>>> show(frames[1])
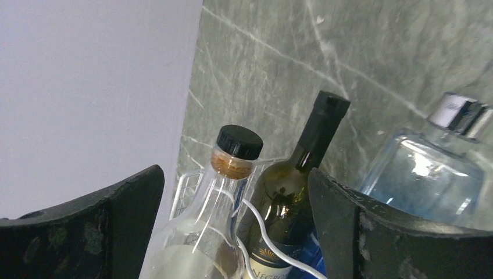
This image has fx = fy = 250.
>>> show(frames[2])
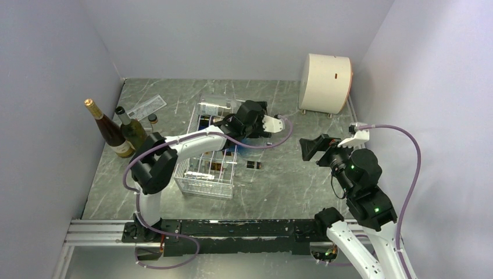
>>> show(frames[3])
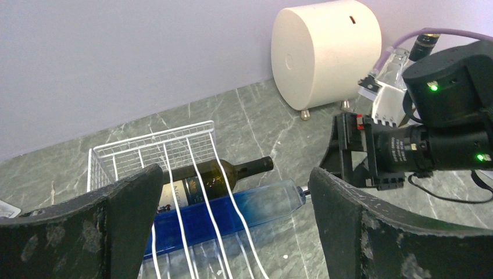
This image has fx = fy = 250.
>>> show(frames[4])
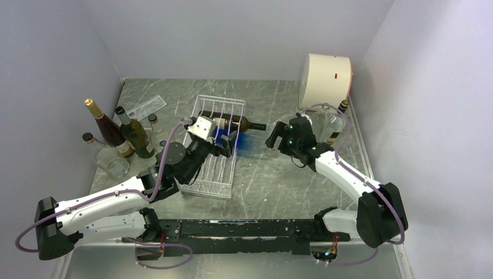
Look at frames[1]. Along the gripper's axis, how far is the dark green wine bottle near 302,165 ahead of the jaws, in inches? 2.1 inches
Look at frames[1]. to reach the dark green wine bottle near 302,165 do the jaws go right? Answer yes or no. Yes
